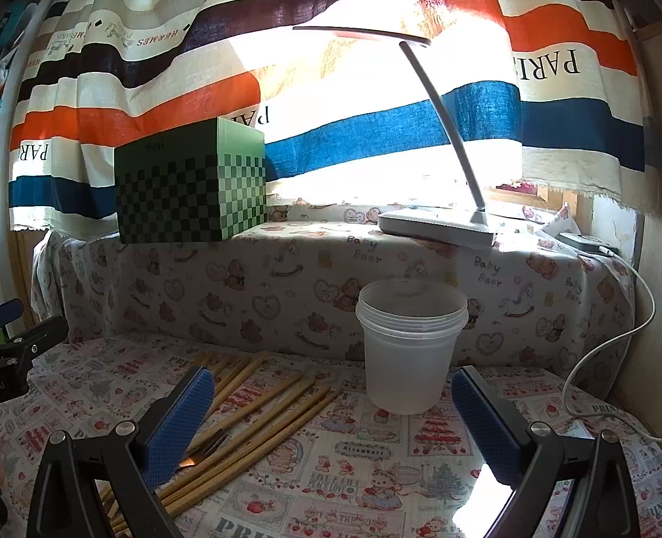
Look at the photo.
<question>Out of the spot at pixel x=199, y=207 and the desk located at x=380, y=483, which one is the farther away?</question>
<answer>The farther one is the spot at pixel x=199, y=207.</answer>
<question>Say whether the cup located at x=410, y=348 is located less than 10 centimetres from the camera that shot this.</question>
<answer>No</answer>
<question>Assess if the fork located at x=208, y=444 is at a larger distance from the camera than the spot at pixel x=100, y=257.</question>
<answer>No</answer>
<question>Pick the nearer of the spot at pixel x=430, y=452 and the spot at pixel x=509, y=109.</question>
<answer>The nearer one is the spot at pixel x=430, y=452.</answer>
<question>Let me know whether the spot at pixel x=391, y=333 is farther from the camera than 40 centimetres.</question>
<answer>No</answer>
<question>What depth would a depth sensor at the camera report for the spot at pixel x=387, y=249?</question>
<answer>Roughly 28 centimetres from the viewpoint.</answer>
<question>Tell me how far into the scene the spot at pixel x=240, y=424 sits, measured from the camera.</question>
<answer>21 centimetres or so.</answer>
